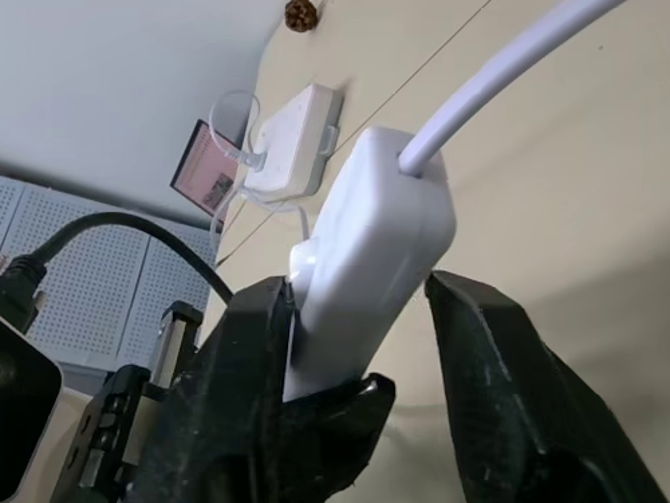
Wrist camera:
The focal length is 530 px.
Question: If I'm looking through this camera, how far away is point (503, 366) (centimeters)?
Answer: 6.8 cm

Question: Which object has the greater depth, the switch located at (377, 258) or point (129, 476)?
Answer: Point (129, 476)

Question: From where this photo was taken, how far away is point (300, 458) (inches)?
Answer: 3.8 in

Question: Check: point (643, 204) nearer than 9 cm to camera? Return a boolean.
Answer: False

